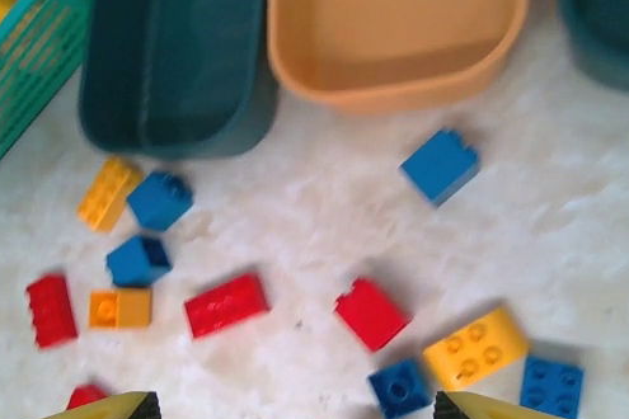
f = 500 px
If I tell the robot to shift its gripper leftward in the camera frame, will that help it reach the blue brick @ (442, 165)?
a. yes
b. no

b

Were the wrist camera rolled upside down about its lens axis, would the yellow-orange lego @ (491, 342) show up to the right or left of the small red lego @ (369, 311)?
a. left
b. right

a

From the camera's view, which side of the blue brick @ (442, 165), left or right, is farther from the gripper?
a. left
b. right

b

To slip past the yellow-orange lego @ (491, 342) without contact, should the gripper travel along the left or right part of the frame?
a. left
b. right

a

